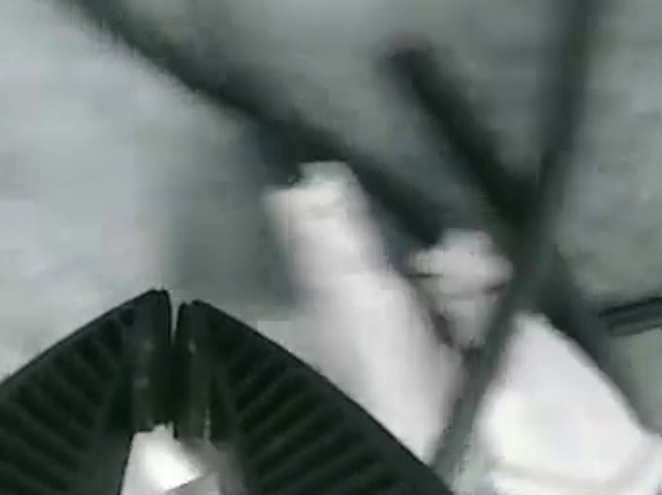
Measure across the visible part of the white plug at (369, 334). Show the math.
Real span: about 3.9 cm
Edge pixels: (287, 190), (432, 443)
Apparent span = sqrt((432 - 287)^2 + (443 - 190)^2) = 292 px
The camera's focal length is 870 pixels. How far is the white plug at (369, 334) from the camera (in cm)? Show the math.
Depth = focal length * real span / apparent span = 870 * 3.9 / 292 = 11.6 cm
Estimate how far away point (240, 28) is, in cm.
10.7
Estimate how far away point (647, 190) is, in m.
0.117
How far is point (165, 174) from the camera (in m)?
0.117
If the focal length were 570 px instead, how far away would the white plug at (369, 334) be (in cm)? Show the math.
Depth = focal length * real span / apparent span = 570 * 3.9 / 292 = 7.6 cm
